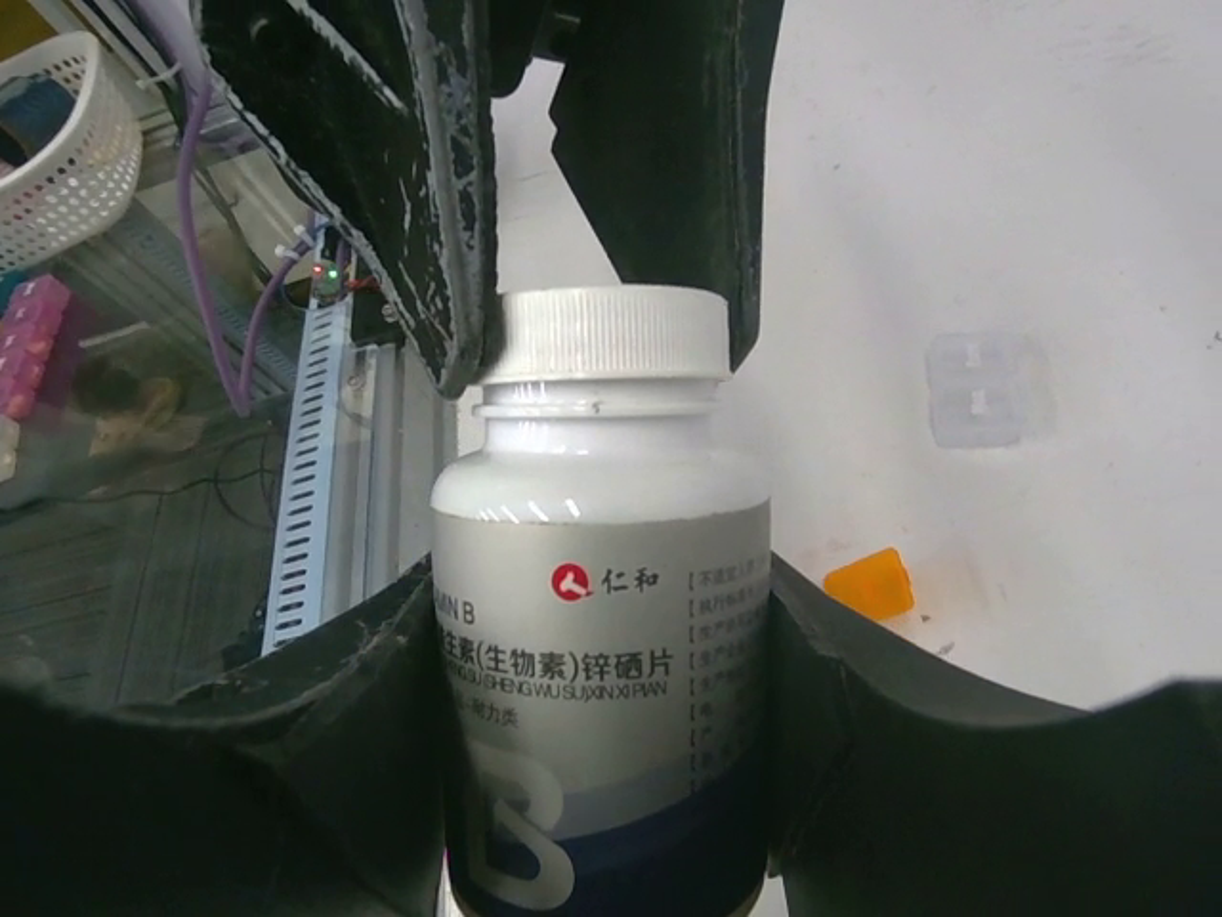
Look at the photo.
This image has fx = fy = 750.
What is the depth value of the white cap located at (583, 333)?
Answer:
approximately 9.5 centimetres
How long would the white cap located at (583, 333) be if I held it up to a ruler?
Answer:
approximately 3.1 centimetres
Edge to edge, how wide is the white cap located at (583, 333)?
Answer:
approximately 1.2 centimetres
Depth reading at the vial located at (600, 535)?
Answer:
approximately 9.1 centimetres
